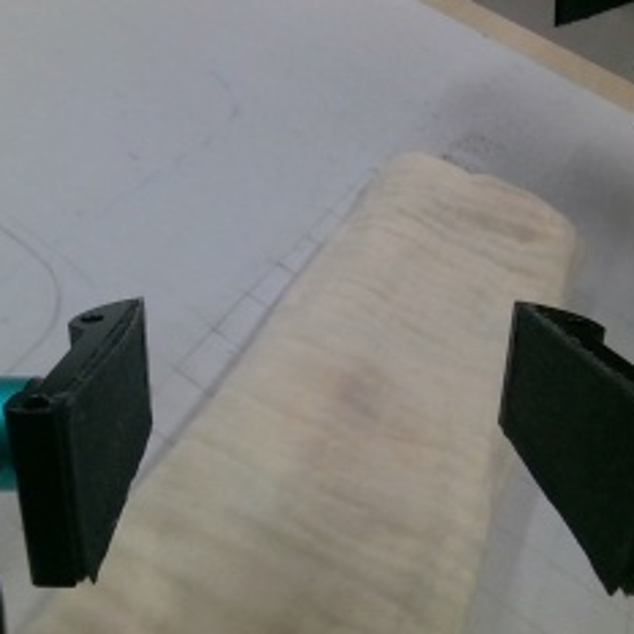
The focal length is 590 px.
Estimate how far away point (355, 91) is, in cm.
30.0
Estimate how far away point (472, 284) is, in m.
0.20
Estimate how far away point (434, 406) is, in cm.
17.3
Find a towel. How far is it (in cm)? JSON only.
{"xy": [346, 436], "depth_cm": 16.2}
